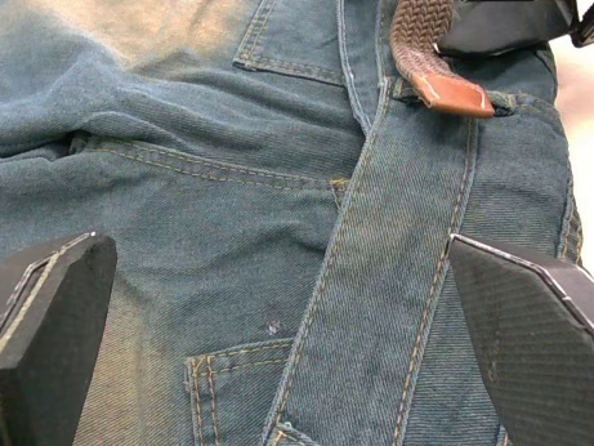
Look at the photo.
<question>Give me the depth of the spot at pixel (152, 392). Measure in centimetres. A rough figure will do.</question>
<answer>20 cm</answer>
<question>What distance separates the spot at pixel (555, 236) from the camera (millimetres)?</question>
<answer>223 mm</answer>
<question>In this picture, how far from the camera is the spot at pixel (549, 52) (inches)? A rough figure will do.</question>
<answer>11 in</answer>
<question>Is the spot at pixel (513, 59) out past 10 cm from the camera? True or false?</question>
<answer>true</answer>
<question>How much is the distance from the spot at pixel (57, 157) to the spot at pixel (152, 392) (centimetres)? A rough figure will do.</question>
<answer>14 cm</answer>
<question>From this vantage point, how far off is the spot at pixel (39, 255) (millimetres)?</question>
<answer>80 mm</answer>
